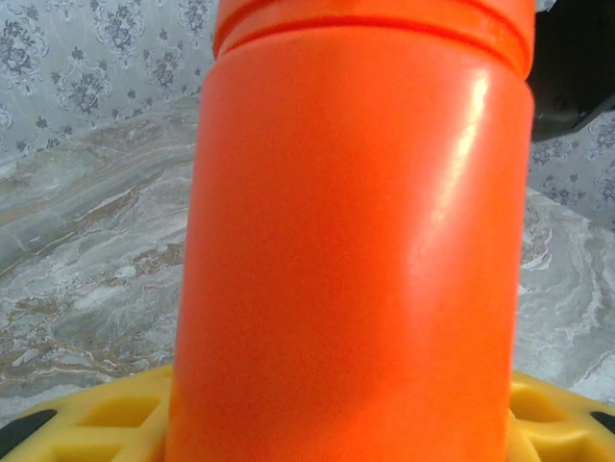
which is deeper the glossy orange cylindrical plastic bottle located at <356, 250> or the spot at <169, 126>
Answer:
The spot at <169, 126>
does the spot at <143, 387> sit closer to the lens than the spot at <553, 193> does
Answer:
Yes
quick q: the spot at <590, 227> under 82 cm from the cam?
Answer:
Yes
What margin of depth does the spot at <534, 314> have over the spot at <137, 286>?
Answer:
Around 7.6 cm
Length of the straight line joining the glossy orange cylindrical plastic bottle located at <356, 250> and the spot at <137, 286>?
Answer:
Around 32.8 cm
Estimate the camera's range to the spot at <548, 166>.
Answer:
Around 61.0 cm
